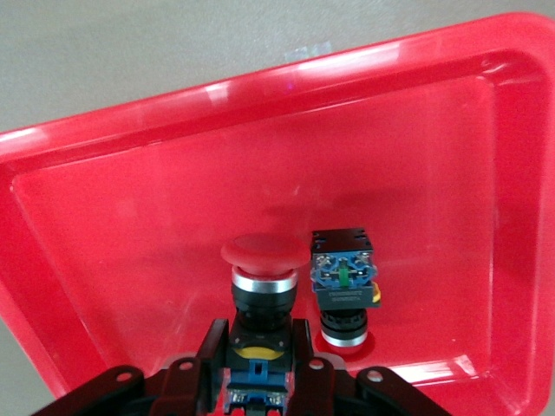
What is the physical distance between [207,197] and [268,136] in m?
0.052

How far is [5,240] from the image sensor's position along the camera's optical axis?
0.660 feet

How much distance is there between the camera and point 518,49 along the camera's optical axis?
0.145 metres

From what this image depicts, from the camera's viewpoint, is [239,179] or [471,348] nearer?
[239,179]

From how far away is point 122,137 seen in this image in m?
0.186

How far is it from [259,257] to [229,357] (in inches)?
1.62

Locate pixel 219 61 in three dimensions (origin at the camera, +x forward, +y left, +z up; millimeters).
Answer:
(172, 31, 78)

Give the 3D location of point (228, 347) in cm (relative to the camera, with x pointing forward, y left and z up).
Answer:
(13.6, 2.1, -5.5)

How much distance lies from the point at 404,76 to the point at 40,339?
10.55 inches

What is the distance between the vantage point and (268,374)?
131mm

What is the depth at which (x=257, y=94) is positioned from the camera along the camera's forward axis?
0.158m

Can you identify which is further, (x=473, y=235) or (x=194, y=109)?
(x=473, y=235)

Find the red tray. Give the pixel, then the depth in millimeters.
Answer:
(130, 199), 206 millimeters

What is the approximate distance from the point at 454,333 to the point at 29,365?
0.326 meters

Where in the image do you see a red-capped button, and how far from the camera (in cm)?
(264, 260), 13.9 cm

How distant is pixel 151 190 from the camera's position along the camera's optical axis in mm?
203

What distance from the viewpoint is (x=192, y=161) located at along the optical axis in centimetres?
19.5

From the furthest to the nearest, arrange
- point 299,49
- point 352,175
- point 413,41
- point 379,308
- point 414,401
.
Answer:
point 379,308, point 352,175, point 299,49, point 413,41, point 414,401

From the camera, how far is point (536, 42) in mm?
143
